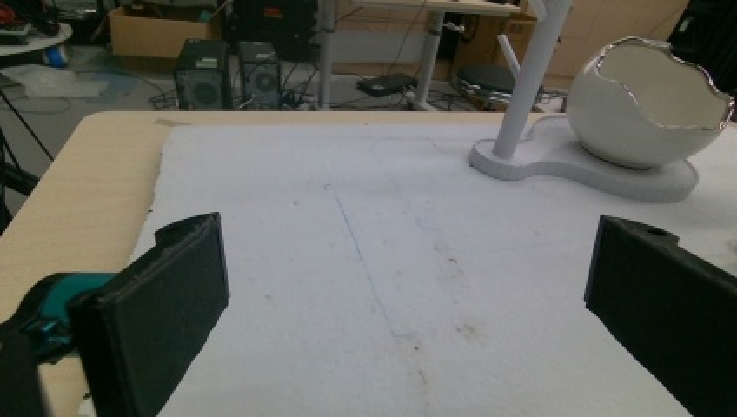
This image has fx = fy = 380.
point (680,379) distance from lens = 6.6 centimeters
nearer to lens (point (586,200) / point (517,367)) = point (517,367)
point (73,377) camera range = 17.0 centimeters
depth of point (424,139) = 39.8 centimeters
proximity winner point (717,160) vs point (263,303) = point (263,303)
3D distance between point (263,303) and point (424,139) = 25.7 centimeters
